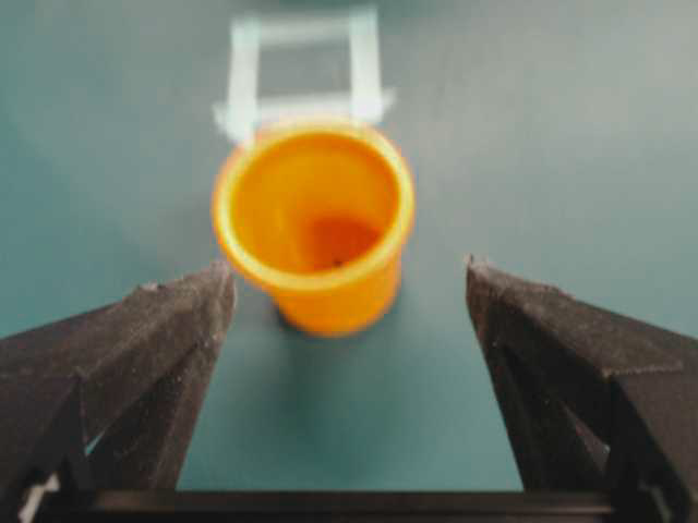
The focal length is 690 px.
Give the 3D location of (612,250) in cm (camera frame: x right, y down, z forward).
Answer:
(9.5, -0.2, 24.0)

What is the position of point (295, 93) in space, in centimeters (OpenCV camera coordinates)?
(-1.7, -6.9, 29.1)

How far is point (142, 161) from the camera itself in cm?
28.0

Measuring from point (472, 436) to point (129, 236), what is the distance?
0.144 m

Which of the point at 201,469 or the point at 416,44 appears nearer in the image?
the point at 201,469

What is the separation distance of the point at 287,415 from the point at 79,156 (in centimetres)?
14.4

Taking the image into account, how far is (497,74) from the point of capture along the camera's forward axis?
0.939ft

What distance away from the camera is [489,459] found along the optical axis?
0.209 m

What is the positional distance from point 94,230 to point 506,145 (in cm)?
16.1

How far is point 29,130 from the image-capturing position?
0.297m

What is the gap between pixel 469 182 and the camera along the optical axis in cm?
25.9

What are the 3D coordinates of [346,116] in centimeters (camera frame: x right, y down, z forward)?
(0.4, -5.7, 28.2)

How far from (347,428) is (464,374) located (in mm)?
41

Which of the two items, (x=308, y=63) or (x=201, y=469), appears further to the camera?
(x=308, y=63)

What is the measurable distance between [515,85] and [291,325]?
136 millimetres

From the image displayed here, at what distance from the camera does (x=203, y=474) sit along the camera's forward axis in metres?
0.215

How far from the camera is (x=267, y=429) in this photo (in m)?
0.219

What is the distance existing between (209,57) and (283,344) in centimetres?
14.5

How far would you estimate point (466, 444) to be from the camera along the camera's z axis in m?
0.211

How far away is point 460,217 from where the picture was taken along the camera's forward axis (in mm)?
252
